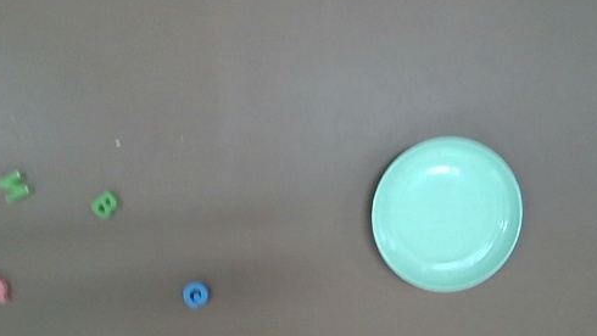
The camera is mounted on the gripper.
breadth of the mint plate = 20 cm
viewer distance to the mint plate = 63 cm
